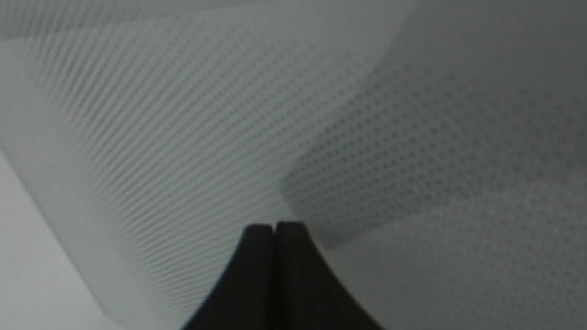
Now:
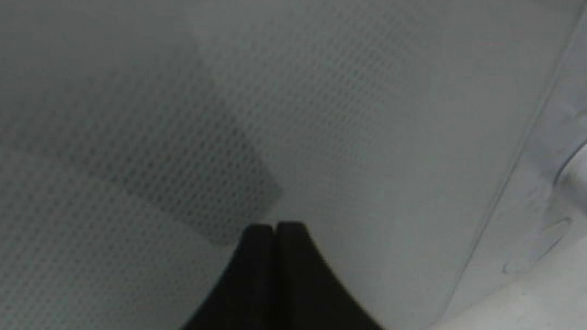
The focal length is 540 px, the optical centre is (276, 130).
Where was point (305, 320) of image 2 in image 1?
on the gripper
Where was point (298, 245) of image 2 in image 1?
on the gripper
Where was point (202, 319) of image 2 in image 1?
on the gripper
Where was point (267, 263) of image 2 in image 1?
on the gripper
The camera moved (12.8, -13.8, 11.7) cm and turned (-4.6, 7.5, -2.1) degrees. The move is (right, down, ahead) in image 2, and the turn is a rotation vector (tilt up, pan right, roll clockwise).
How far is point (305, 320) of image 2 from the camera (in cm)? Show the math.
In image 1: it moves with the camera, so can't triangulate
Depth ≈ 8.0 cm
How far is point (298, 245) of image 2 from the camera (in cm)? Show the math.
In image 1: it moves with the camera, so can't triangulate
Depth ≈ 10.5 cm
